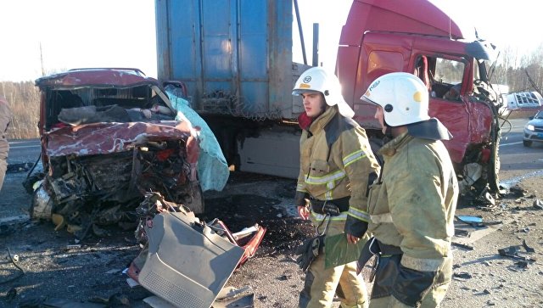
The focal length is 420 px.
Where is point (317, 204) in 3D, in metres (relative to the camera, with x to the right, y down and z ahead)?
(0.30, 0.33, 2.73)

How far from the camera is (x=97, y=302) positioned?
3.27m

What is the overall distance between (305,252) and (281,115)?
14.7 ft

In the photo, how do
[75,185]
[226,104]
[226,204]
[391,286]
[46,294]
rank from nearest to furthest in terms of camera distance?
[391,286] < [46,294] < [75,185] < [226,204] < [226,104]

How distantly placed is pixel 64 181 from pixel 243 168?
377cm

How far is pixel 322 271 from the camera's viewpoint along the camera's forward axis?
257 centimetres

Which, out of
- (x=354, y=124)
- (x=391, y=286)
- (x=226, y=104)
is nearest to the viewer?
(x=391, y=286)

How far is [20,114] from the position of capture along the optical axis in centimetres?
1956

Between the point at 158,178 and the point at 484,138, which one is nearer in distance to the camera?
the point at 158,178

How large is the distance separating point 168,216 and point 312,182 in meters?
1.21

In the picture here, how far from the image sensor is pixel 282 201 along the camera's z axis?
637 cm

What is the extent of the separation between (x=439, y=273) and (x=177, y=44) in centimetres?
679

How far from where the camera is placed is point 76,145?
4.49 m

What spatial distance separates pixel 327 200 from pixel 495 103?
201 inches

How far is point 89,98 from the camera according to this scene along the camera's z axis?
18.4ft

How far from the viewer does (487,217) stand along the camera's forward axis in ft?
19.8

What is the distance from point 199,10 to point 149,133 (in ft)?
11.6

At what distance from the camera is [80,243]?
449 centimetres

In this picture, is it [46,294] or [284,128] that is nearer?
[46,294]

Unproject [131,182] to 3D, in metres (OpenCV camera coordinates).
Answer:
(-1.56, 0.31, 4.71)

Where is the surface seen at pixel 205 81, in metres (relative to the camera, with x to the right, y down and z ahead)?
(-1.18, -1.30, 7.55)

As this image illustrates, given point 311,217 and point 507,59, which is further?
point 507,59

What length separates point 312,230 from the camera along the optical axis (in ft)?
16.9
